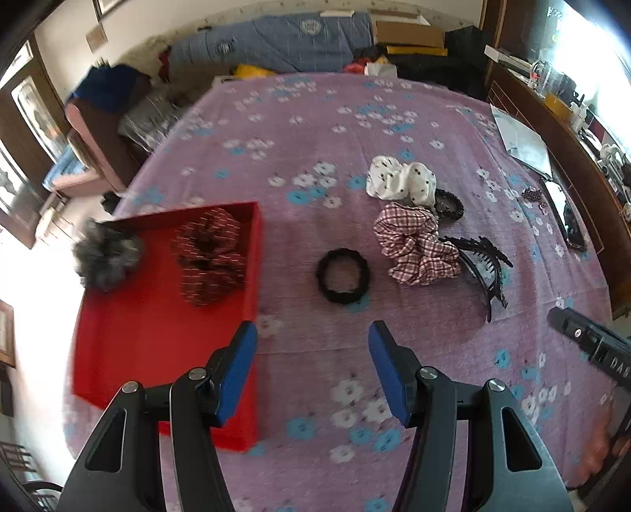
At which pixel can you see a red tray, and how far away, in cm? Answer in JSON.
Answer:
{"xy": [150, 347], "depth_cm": 20.2}

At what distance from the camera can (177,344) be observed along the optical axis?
20.4cm

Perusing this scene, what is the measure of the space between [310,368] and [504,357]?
0.206 meters

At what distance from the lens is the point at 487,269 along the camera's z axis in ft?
0.755

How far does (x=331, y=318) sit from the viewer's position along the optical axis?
8.59 inches

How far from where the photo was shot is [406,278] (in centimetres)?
21.7

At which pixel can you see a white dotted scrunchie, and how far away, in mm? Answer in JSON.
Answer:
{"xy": [400, 181], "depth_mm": 236}

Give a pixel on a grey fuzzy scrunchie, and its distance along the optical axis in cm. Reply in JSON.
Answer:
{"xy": [105, 258], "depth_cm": 20.3}

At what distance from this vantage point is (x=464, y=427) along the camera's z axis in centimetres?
15.9

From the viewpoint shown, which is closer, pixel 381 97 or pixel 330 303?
pixel 330 303

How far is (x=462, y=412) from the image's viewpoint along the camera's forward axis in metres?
0.062

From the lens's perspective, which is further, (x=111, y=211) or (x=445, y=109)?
(x=111, y=211)

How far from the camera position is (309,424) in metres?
0.175

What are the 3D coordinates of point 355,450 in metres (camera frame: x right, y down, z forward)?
(0.036, 0.162, 0.162)

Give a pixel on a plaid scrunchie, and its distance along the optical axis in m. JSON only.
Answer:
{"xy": [414, 244], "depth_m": 0.213}

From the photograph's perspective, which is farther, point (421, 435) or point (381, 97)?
point (381, 97)

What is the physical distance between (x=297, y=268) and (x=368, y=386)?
132mm

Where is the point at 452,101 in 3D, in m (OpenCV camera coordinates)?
(0.320, -0.376, 0.401)

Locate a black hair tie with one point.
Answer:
[343,276]

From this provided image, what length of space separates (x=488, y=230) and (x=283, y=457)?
1.123 feet

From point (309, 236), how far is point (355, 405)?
0.173m

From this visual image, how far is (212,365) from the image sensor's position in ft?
0.264

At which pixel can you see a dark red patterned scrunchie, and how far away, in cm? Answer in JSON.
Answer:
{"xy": [211, 256], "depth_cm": 22.1}
